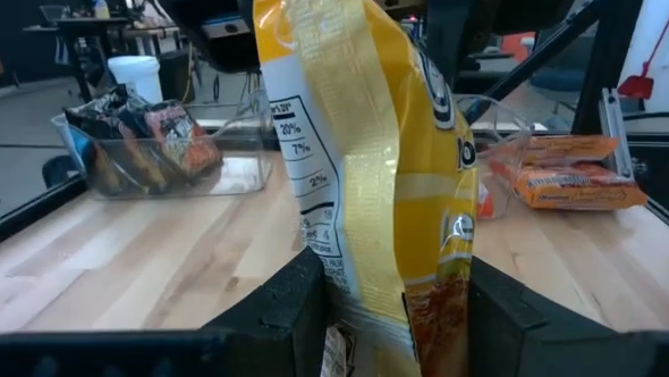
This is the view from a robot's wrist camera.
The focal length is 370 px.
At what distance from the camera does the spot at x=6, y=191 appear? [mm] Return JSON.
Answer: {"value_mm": 2452}
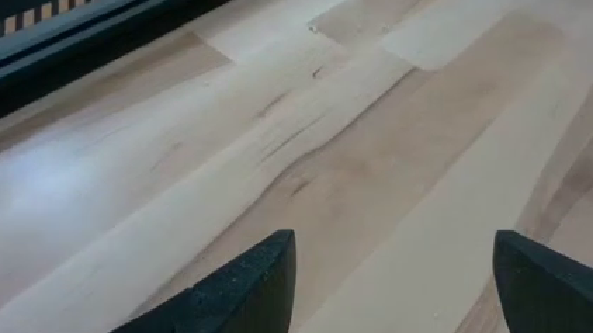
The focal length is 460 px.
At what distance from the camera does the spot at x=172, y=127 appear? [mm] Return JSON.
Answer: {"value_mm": 238}
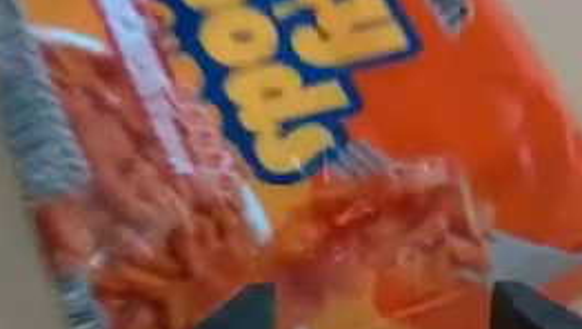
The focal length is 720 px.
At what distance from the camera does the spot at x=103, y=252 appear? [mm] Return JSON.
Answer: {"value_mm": 136}
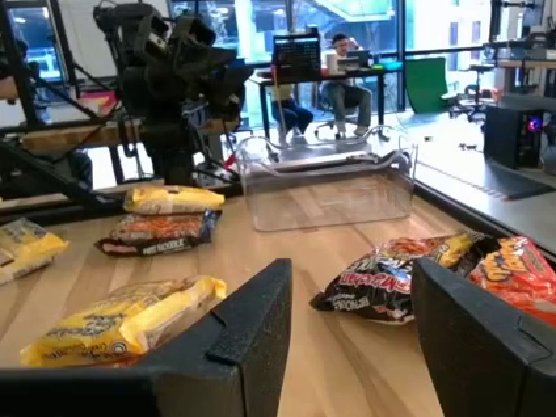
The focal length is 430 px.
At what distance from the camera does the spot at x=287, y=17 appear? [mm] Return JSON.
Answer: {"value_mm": 3987}
